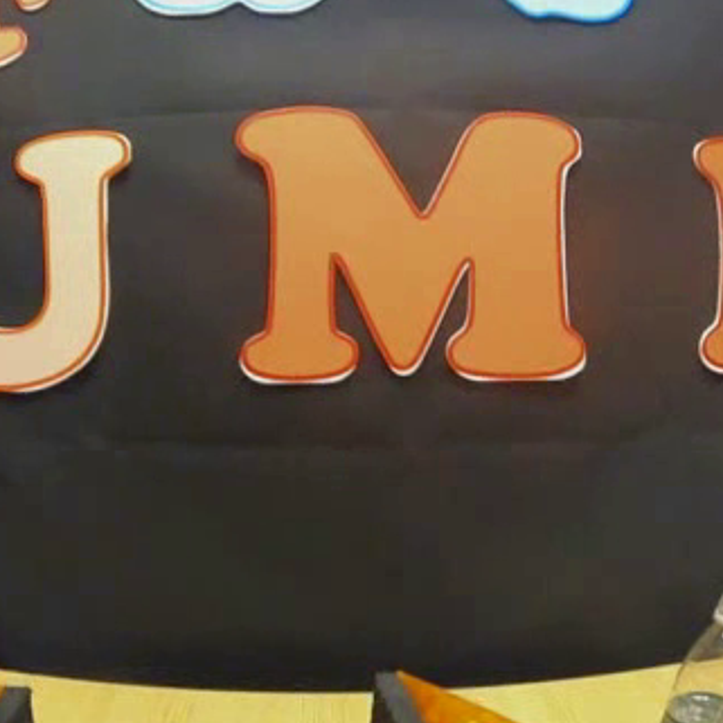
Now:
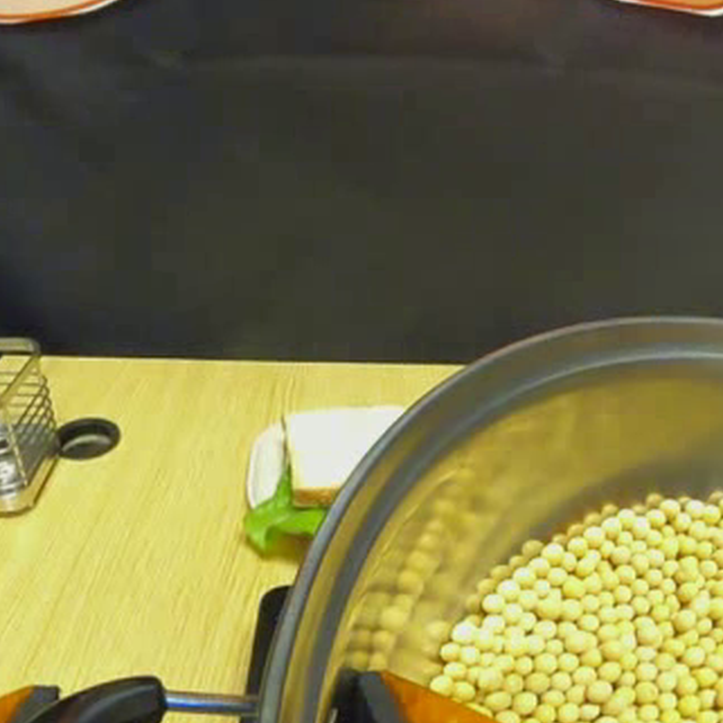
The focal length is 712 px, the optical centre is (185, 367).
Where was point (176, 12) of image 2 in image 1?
[102, 399]
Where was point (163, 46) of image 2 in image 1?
[90, 428]
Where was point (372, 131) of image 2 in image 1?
[256, 502]
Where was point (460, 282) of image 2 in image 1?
[332, 621]
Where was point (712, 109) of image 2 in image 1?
[562, 460]
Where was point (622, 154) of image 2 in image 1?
[476, 509]
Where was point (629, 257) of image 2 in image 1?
[484, 593]
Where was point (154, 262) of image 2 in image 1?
[73, 595]
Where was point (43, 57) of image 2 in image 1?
out of view
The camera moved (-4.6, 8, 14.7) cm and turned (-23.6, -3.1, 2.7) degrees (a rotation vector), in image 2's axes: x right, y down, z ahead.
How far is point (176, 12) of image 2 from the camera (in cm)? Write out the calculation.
Same point in image 1: (102, 399)
Lens distortion: too large to triangulate
Depth ≈ 52.1 cm
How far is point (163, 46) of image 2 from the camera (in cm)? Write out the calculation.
Same point in image 1: (90, 428)
Lens distortion: too large to triangulate
Depth ≈ 54.0 cm
